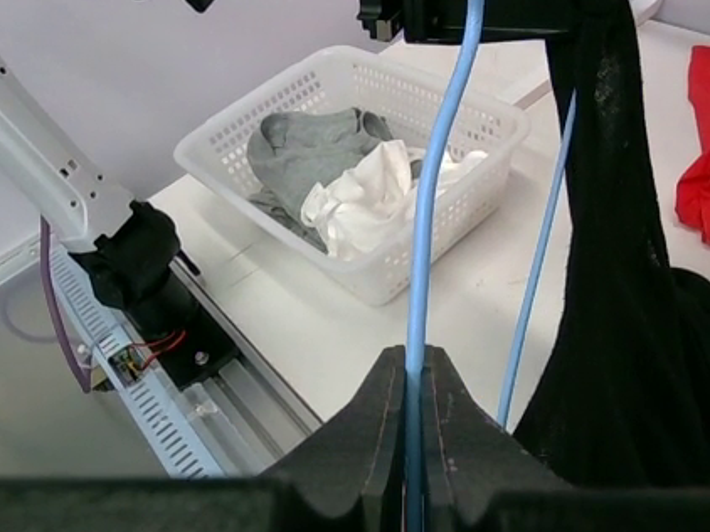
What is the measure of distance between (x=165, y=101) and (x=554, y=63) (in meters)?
0.73

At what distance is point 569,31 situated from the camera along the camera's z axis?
0.29 meters

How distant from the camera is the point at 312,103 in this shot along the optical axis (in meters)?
0.85

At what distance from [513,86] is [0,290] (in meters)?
0.70

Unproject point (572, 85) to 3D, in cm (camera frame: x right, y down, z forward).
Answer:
(9.9, -8.2, 29.2)

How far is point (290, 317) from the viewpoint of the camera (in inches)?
27.20

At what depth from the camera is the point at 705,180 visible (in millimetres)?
594

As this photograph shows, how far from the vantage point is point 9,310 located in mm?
835

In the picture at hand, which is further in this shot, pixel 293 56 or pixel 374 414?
pixel 293 56

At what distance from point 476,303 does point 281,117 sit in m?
0.33

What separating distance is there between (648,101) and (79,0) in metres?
0.69

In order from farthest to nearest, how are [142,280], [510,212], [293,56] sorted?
[293,56], [510,212], [142,280]

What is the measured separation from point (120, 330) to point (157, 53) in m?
0.38

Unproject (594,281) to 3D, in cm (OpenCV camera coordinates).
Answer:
(11.4, 0.8, 30.1)

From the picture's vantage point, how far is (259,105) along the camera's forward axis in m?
0.82

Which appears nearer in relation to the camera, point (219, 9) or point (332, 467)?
point (332, 467)

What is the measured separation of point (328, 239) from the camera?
68.0 cm

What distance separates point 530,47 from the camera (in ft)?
3.02

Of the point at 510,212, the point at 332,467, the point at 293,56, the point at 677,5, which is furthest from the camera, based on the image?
the point at 293,56

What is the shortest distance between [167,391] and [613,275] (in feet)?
1.60

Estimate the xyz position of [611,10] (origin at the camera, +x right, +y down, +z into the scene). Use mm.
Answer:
(112, -111, 278)

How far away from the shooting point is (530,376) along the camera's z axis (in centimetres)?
56.1

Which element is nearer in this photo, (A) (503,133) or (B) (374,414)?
(B) (374,414)
